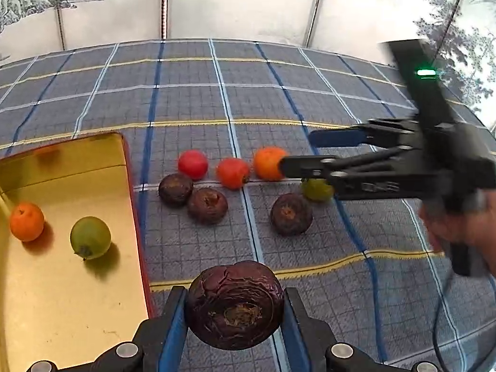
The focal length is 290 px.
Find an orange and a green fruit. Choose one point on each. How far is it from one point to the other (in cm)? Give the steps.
Orange: pixel (268, 164), depth ~ 29.8 cm
Green fruit: pixel (90, 237), depth ~ 21.8 cm
Difference in the image plane ~ 16.8 cm
Depth difference = 29.8 - 21.8 = 8.0 cm
Total distance = sqrt(difference in the image plane**2 + depth difference**2) = sqrt(16.8**2 + 8.0**2) = 18.6 cm
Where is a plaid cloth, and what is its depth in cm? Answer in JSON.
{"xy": [279, 96], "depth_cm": 43.5}
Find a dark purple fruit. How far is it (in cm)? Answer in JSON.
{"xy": [234, 306], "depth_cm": 10.3}
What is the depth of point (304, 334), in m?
0.086
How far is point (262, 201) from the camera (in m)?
0.300
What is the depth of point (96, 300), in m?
0.218
